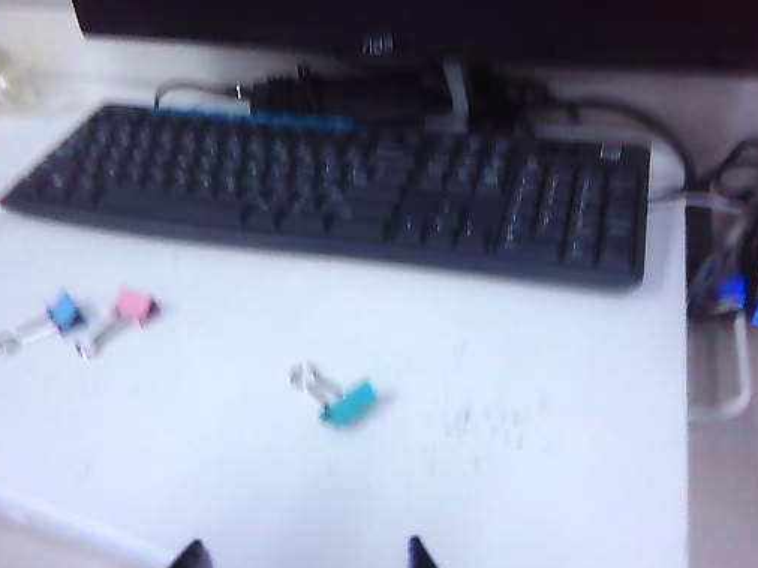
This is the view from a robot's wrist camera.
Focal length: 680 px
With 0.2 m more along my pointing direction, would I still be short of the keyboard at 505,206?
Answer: Yes
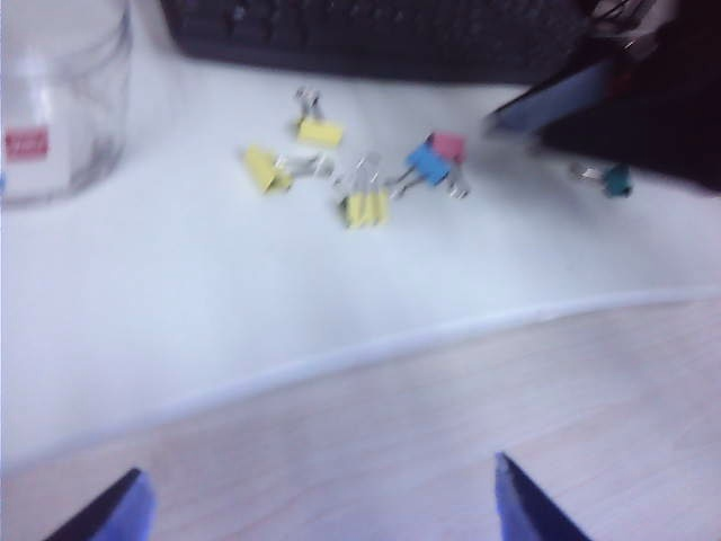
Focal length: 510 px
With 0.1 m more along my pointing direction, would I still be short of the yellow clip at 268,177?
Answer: Yes
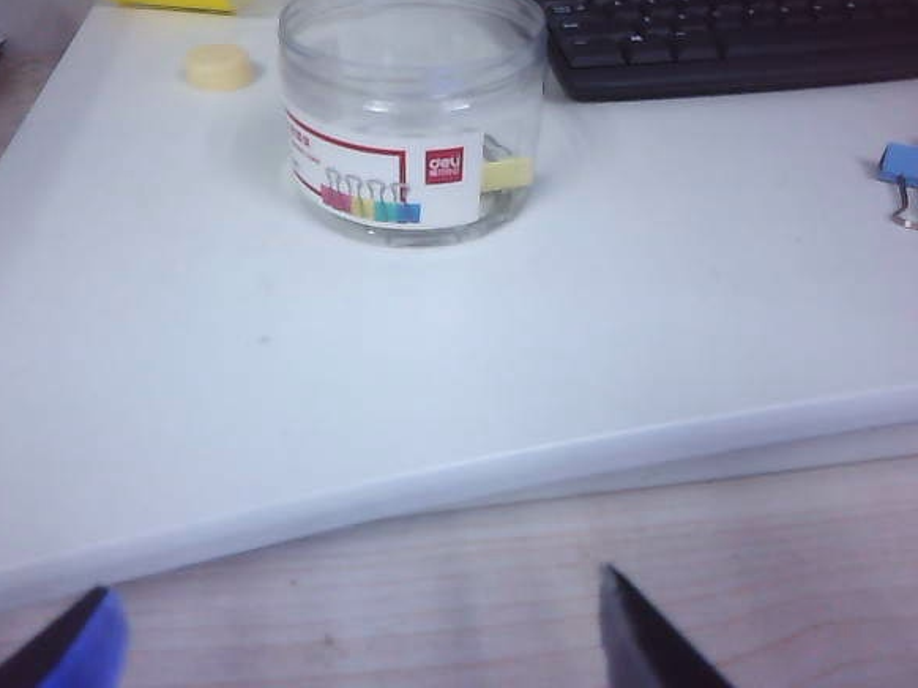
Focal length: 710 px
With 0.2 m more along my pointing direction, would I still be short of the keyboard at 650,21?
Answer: Yes
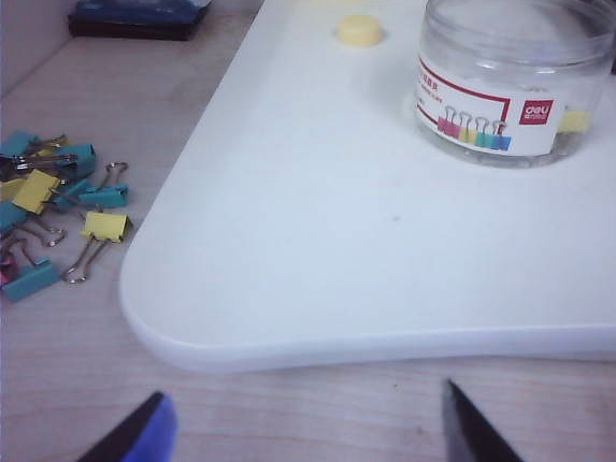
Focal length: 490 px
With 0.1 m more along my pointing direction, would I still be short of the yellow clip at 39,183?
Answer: Yes
